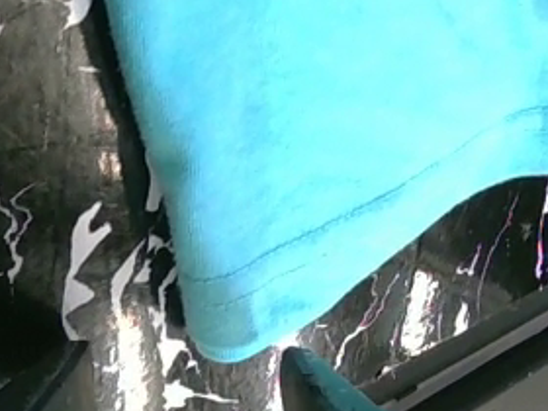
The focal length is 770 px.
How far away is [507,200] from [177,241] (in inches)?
5.12

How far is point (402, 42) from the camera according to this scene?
0.17 metres

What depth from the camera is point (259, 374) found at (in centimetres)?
19.1

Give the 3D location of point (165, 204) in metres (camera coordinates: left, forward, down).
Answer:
(0.021, 0.143, 0.000)

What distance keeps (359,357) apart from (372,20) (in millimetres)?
101

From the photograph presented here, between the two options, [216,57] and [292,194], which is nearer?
[216,57]

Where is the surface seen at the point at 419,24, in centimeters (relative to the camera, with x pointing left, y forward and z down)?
(-3.0, 16.9, -3.8)

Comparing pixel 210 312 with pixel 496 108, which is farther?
pixel 496 108

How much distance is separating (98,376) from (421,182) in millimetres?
88

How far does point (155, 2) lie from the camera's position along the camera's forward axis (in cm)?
12.4

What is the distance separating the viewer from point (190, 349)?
170 millimetres

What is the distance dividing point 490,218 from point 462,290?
25mm

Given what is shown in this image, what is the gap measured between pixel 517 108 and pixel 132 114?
0.11m

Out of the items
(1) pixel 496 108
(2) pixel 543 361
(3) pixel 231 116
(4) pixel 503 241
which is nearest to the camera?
(3) pixel 231 116

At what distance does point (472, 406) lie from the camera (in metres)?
0.29

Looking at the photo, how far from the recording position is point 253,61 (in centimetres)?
14.0

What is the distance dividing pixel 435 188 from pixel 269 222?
0.181 ft

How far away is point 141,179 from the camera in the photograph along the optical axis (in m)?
0.14

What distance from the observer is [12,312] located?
133 mm

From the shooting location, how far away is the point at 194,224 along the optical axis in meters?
0.14

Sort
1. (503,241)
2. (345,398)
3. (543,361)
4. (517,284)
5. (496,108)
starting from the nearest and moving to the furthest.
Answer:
1. (345,398)
2. (496,108)
3. (503,241)
4. (517,284)
5. (543,361)

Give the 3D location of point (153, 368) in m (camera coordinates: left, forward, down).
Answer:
(0.026, 0.164, 0.036)

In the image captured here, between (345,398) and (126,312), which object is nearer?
(345,398)
